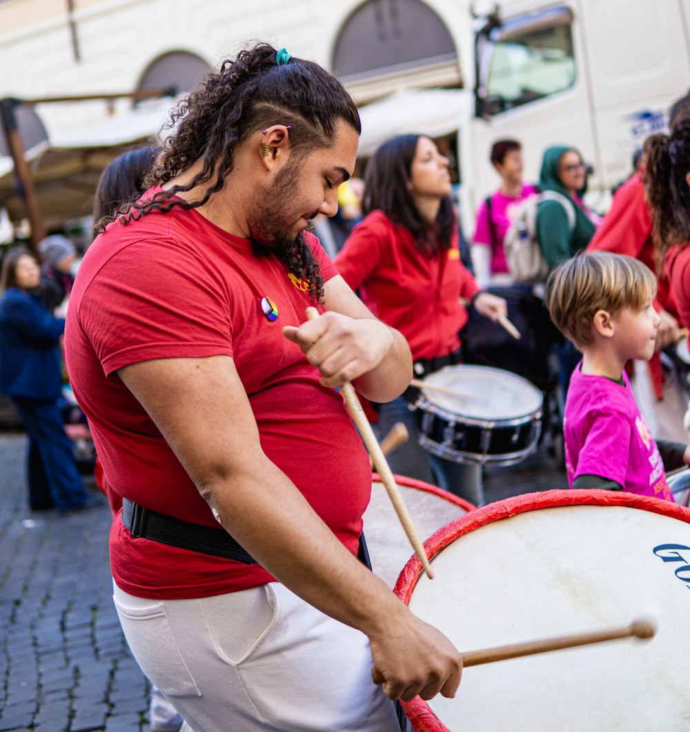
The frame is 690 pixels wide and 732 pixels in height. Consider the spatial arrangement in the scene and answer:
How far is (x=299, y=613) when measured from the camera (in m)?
1.63

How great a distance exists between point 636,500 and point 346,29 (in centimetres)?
1547

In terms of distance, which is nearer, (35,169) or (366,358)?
(366,358)

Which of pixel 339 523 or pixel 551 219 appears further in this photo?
pixel 551 219

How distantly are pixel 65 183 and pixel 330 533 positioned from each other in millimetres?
10235

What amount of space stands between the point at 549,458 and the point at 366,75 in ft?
37.5

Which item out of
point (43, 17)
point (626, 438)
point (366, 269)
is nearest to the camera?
point (626, 438)

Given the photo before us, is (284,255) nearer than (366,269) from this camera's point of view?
Yes

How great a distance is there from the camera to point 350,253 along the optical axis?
389 cm

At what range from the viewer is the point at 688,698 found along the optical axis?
1.55 meters

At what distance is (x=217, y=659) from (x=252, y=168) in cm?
90

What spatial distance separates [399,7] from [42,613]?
13.5 metres

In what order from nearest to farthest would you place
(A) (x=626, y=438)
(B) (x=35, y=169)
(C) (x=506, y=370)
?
1. (A) (x=626, y=438)
2. (C) (x=506, y=370)
3. (B) (x=35, y=169)

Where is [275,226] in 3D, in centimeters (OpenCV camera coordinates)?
(-13, -26, 161)

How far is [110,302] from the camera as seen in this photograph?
1416 millimetres

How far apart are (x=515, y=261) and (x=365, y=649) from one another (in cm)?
396

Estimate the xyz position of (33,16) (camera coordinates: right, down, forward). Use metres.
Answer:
(-6.88, -7.73, 19.42)

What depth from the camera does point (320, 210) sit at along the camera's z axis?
1631 mm

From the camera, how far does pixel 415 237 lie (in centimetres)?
399

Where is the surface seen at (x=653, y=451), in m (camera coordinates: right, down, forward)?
(0.81, 0.23, 2.32)

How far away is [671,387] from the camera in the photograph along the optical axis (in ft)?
11.5

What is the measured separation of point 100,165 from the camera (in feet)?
34.1

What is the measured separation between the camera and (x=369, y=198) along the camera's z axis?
164 inches
